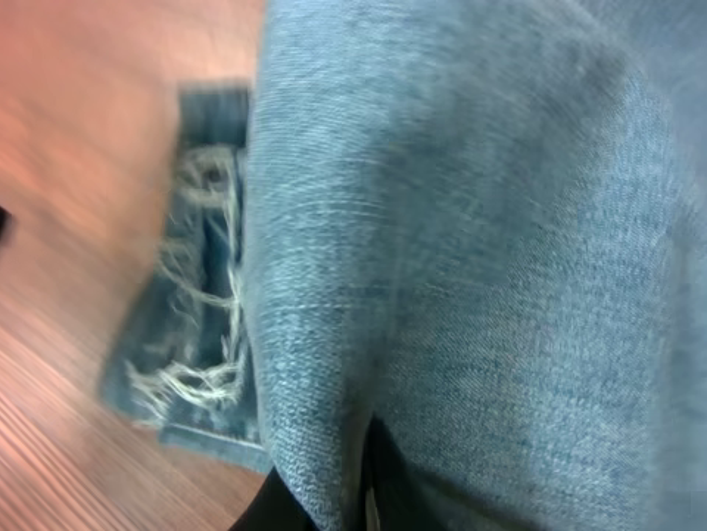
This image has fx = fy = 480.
The spot at pixel column 529, row 272 vs the spot at pixel column 50, row 306, which is nearer the lens? Answer: The spot at pixel column 529, row 272.
How far is the spot at pixel column 50, row 306 away from the spot at pixel column 529, row 272? Round it. Say it as you would aloud. Answer: Eleven inches.
Let me know the depth of the spot at pixel column 55, row 375. Round it. Say it as you would aloud. Answer: Eleven inches.
how far away is the spot at pixel column 611, row 252 from the camera in this shot
Round it. Say it as you would aloud. Answer: Seven inches.
Less than 6 inches from the camera: is that where the spot at pixel column 34, row 67 is? Answer: No.
The spot at pixel column 61, row 477 vs the spot at pixel column 585, row 73: is the first one farther from the camera? Answer: Yes.
Based on this photo, what's the distance between the spot at pixel column 34, row 67 and the spot at pixel column 611, row 252? Round it. Say it as you would aloud. Answer: Fourteen inches.
